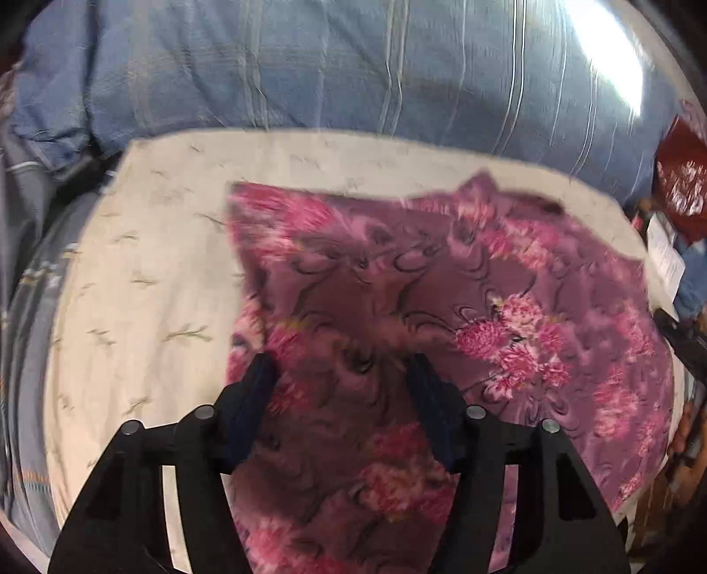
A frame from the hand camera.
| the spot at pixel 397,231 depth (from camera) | 6.3 inches |
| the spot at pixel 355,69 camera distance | 7.4 inches |
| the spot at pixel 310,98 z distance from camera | 8.4 inches |
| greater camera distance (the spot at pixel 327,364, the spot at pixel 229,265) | the spot at pixel 229,265 |
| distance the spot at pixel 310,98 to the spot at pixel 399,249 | 7.3 inches |
